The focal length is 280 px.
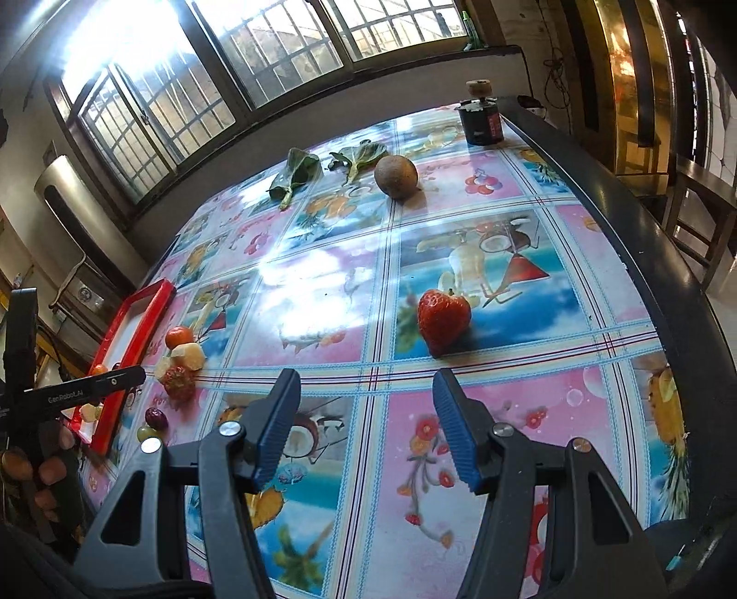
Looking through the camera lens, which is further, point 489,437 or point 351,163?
point 351,163

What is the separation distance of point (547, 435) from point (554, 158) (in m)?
0.282

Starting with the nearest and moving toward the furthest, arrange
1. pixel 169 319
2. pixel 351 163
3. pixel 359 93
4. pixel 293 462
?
pixel 293 462
pixel 169 319
pixel 351 163
pixel 359 93

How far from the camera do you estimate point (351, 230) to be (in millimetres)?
283

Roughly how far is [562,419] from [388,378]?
10.1 cm

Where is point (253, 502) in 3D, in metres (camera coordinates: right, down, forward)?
(-0.070, 0.124, 0.134)

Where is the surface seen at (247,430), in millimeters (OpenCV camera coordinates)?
(-36, 38, 75)

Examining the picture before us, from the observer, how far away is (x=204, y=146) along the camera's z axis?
4.185ft

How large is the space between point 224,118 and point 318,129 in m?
0.674

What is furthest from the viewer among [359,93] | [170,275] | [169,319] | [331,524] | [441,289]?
[359,93]

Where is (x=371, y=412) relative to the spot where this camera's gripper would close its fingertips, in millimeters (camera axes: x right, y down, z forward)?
(2, 25, 22)

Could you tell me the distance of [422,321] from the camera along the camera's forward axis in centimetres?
15.3

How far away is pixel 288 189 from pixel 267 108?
1.120m

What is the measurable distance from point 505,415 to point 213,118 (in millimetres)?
1876

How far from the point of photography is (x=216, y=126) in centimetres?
127.7

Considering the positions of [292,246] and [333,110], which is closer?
[292,246]

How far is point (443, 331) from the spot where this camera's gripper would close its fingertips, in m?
0.050

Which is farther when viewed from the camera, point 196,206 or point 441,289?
point 196,206

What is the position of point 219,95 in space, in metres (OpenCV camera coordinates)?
(-0.828, -1.185, 1.129)

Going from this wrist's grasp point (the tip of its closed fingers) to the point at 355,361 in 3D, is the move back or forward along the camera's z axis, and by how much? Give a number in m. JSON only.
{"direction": "forward", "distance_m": 0.050}

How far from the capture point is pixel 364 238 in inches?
10.31

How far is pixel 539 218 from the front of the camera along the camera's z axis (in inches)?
7.59

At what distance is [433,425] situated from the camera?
133 mm

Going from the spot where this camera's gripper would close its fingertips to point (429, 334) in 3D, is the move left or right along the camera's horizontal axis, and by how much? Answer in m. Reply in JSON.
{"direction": "right", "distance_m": 0.034}

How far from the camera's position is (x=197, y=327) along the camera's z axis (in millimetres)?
286

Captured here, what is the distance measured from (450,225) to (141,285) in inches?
26.36

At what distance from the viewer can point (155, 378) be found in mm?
262
